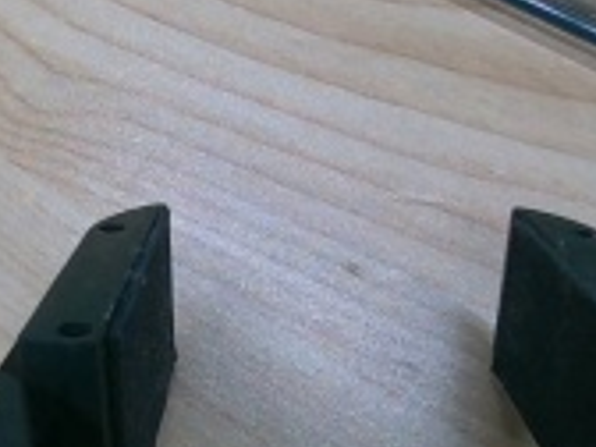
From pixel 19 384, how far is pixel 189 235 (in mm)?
57

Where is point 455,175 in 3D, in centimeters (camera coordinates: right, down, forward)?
(2.6, -0.8, 12.8)

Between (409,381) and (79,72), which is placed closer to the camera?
(409,381)

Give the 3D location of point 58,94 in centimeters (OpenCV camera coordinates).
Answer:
(-4.2, -2.3, 13.4)

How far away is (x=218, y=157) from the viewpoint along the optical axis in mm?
128

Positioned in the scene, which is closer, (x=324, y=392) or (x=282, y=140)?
(x=324, y=392)

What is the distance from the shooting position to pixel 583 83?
138mm

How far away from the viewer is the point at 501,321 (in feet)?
0.363

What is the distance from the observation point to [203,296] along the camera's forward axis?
0.115m

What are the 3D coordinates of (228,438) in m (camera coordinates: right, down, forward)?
(-0.009, 0.029, 0.104)

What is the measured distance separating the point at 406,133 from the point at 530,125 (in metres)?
0.021

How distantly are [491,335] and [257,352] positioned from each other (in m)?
0.034

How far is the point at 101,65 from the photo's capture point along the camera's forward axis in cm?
13.7

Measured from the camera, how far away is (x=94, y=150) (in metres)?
0.128

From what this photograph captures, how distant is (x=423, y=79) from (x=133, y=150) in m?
0.052

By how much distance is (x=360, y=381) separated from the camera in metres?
0.109

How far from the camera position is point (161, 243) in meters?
0.091

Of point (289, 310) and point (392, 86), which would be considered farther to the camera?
point (392, 86)

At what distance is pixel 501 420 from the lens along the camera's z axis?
10.7 centimetres

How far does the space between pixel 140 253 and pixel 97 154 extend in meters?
0.049

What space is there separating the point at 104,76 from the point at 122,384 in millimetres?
80
